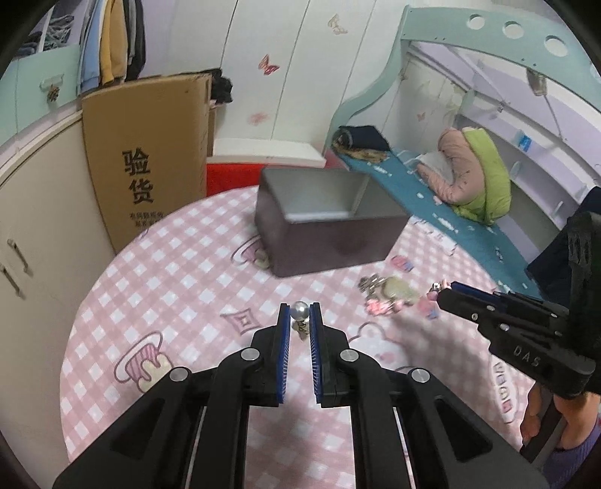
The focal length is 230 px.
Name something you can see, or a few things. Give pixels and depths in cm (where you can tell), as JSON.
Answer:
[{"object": "dark grey open box", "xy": [326, 218]}, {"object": "blue sheet", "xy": [448, 212], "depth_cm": 119.6}, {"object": "tall cardboard carton", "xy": [146, 158], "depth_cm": 61.8}, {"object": "pink checked tablecloth", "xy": [180, 285], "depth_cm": 18.9}, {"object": "silver pearl earring", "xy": [300, 310], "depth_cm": 12.9}]

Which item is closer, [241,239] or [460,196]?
[241,239]

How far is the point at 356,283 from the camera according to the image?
23.8 cm

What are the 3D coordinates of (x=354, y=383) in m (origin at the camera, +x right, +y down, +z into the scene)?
(0.018, 0.045, 0.070)

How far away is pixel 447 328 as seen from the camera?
0.714ft

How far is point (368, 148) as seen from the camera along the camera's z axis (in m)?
1.337

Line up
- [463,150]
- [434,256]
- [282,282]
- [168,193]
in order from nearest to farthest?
[282,282], [434,256], [168,193], [463,150]

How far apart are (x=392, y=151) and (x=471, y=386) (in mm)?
1872

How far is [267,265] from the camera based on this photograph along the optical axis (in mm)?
230

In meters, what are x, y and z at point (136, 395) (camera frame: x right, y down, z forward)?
(-0.119, 0.103, 0.112)

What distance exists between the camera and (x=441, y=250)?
325mm

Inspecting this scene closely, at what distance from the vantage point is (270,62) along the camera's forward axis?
1.037m

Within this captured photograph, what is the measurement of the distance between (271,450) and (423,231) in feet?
1.210

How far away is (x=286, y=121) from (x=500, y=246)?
1646mm

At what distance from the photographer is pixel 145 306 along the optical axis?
165 mm

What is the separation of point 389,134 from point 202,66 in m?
1.429

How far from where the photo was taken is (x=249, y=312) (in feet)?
0.621

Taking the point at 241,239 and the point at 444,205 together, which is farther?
the point at 444,205
